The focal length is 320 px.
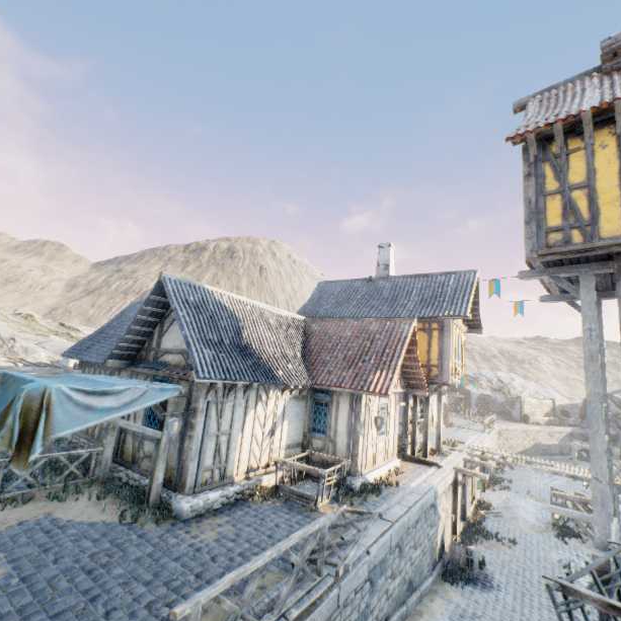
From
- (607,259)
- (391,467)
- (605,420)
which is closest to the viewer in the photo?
(607,259)

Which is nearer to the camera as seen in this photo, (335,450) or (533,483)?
(335,450)

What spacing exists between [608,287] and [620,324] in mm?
2821

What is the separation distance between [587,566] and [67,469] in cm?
1291

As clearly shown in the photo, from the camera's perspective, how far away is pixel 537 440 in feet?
118

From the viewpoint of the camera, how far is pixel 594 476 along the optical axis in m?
6.53

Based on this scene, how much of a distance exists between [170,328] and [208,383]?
2828mm

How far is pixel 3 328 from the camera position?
24.3 meters

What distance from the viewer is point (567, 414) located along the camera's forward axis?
42.5 m

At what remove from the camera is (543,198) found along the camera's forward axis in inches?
292

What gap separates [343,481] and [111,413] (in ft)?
23.9

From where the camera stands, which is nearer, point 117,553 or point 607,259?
point 117,553

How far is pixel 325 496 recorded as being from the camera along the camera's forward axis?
10.0 m

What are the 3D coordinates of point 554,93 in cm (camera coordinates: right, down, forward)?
(712, -631, 928)

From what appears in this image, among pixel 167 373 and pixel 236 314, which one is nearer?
pixel 167 373

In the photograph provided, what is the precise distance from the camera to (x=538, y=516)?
19231 mm

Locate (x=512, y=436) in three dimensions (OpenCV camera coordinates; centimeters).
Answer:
(2160, 1348, 3455)

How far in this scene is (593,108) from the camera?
22.1 feet

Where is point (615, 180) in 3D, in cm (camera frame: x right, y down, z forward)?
(630, -267, 658)

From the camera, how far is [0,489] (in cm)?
875

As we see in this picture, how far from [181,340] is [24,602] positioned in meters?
6.33

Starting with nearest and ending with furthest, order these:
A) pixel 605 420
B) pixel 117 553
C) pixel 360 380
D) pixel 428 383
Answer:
1. pixel 117 553
2. pixel 605 420
3. pixel 360 380
4. pixel 428 383

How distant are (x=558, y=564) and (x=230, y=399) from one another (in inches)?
636
